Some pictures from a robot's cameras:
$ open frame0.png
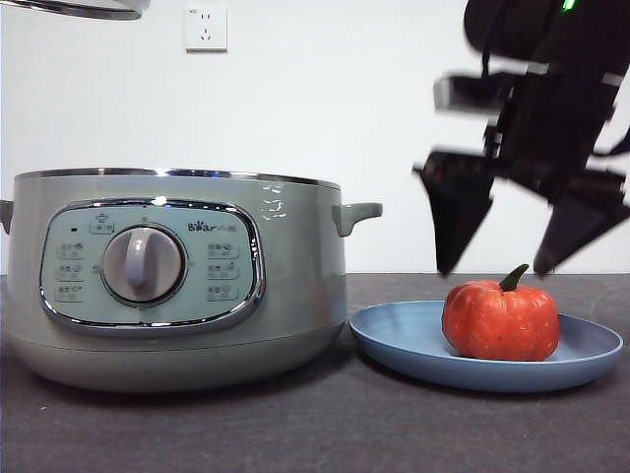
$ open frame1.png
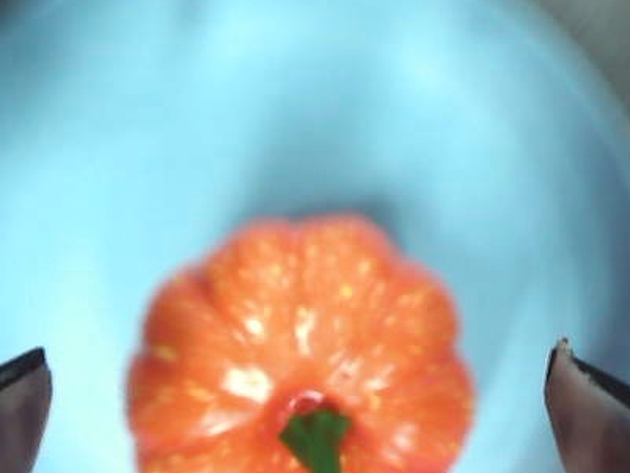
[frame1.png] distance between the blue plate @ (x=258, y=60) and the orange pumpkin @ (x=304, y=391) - 0.10 m
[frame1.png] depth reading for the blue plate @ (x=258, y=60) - 0.20 m
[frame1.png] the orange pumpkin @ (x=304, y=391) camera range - 0.14 m
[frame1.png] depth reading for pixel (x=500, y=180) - 0.20 m
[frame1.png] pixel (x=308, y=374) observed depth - 0.14 m
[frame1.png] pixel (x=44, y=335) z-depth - 0.20 m
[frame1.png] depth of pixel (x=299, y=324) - 0.14 m
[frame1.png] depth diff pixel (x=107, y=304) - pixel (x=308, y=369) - 0.06 m
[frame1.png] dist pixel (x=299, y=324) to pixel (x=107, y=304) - 0.08 m
